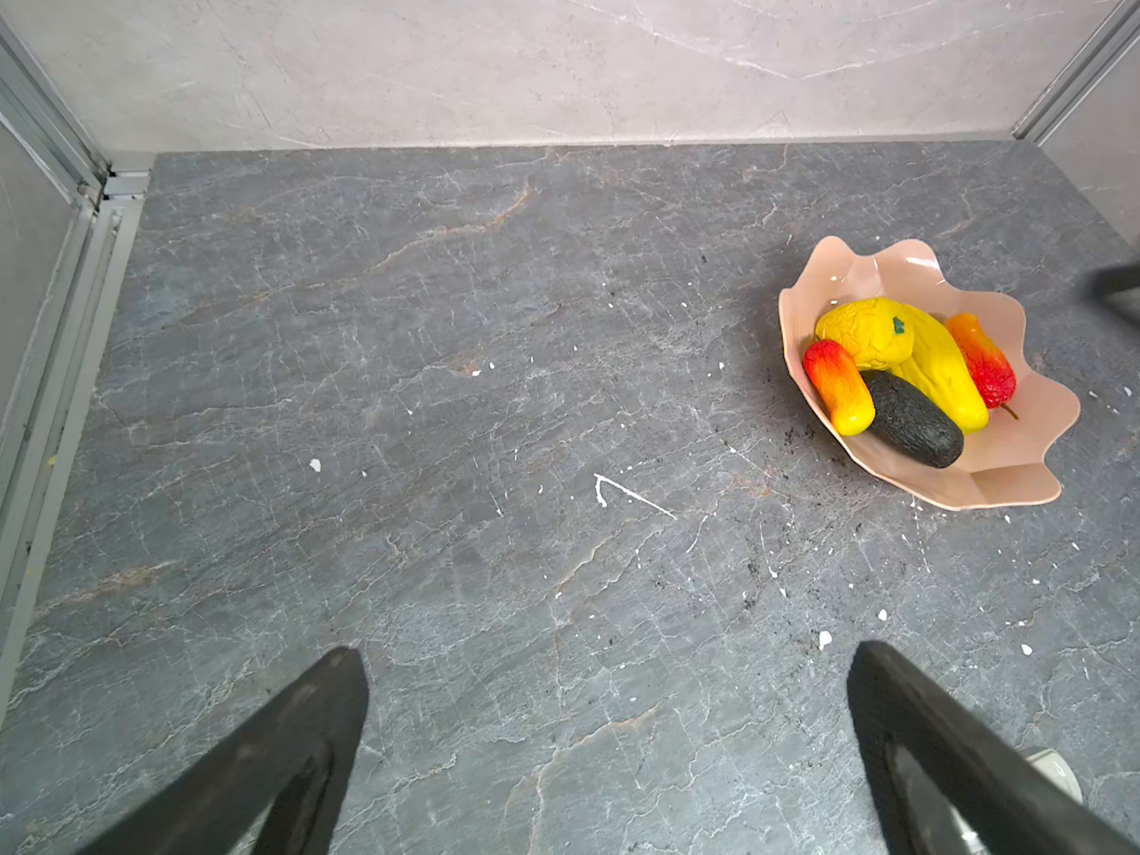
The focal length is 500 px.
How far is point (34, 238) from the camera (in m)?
0.418
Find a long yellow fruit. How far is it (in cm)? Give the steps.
Pixel: (936, 371)
Endpoints: (921, 391), (957, 347)
Apparent size = sqrt((957 - 921)**2 + (391 - 347)**2) = 57 px
Actual size ~ 4.6 cm
Distance = focal length * actual size / apparent size = 500 * 4.6 / 57 = 40.4 cm
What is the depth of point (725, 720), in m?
0.320
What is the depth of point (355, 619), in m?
0.318
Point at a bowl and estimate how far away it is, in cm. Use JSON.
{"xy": [1001, 474], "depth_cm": 38.8}
